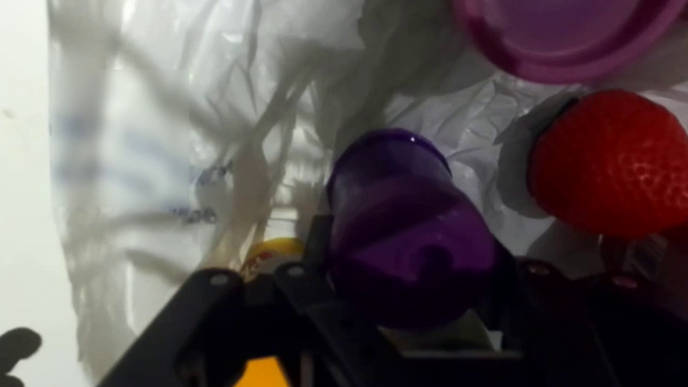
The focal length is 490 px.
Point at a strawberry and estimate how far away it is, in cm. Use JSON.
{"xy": [618, 165], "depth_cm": 13.6}
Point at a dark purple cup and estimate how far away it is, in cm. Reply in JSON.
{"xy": [409, 222], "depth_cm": 12.8}
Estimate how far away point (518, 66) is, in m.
0.11
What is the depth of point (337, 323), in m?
0.10
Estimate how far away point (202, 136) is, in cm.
12.6
